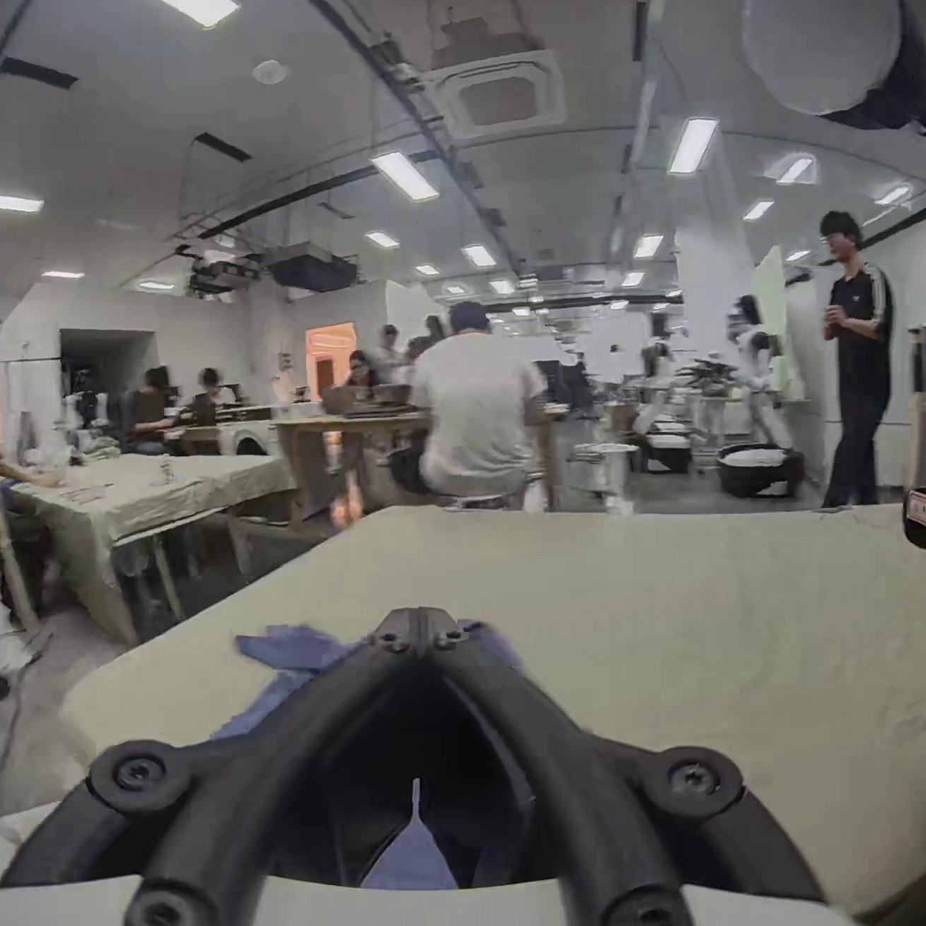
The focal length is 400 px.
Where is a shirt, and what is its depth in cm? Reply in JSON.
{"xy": [476, 382], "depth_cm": 150.6}
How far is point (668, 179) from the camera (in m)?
4.42
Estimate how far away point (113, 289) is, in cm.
523.7
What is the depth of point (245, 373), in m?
7.50
